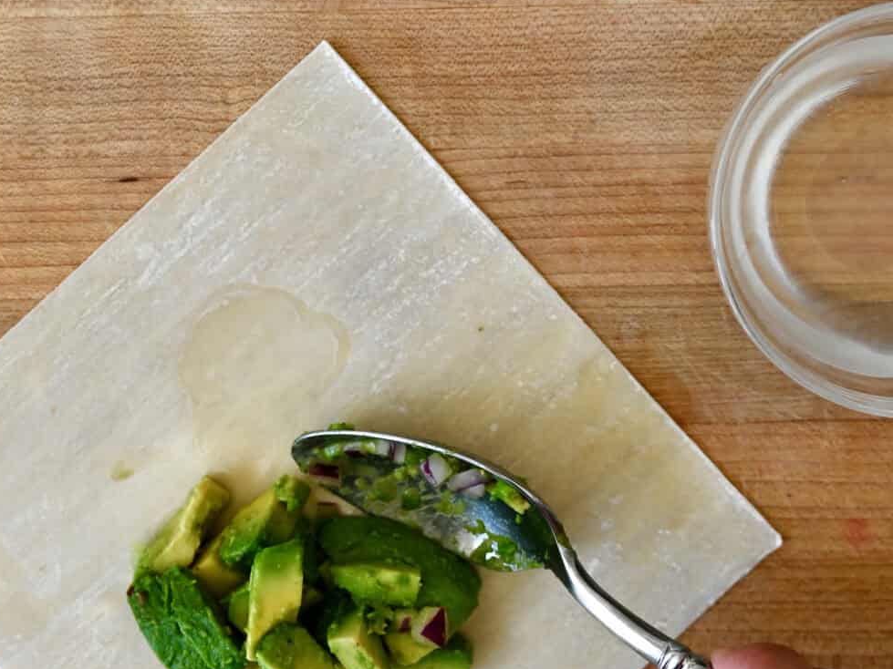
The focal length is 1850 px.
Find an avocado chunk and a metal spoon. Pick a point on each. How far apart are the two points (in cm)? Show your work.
Avocado chunk: at (410, 554), depth ≈ 44.0 cm
Metal spoon: at (509, 526), depth ≈ 44.2 cm
Gap in the image plane ≈ 2.4 cm
Depth gap = 44.2 - 44.0 = 0.2 cm
Straight-line distance = √(gap in the image plane² + depth gap²) = √(2.4² + 0.2²) = 2.4 cm
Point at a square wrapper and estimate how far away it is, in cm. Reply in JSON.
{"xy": [225, 392], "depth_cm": 45.8}
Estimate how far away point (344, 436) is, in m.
0.443
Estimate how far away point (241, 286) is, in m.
0.458
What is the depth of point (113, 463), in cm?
45.8
